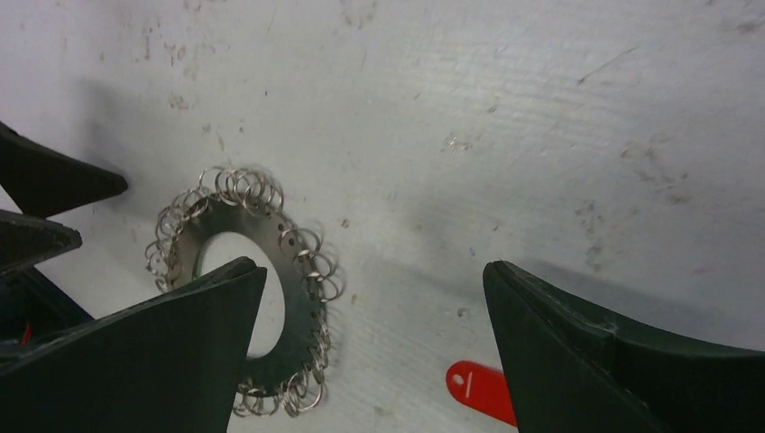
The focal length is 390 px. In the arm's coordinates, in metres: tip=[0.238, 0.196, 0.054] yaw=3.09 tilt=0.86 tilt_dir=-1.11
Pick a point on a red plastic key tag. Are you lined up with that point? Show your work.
Red plastic key tag: pixel (474, 387)
Spot straight below the gripper: (425, 238)
Error right in the picture ≈ 0.029 m
Error up in the picture ≈ -0.071 m
Picture right, in the arm's axes = (cos(yaw), sin(yaw)) = (cos(3.09), sin(3.09)) = (-0.999, 0.052)
Picture up, in the arm's axes = (-sin(yaw), cos(yaw)) = (-0.052, -0.999)
Move = error right × picture right + error up × picture up = 0.029 × (-0.999, 0.052) + (-0.071) × (-0.052, -0.999) = (-0.025, 0.072) m
Target = tip + move = (0.238, 0.196) + (-0.025, 0.072) = (0.213, 0.268) m
Length of the move = √((-0.025)² + 0.072²) = 0.076 m
Lined up (within 0.02 m)? 0.076 ≥ 0.02, so no
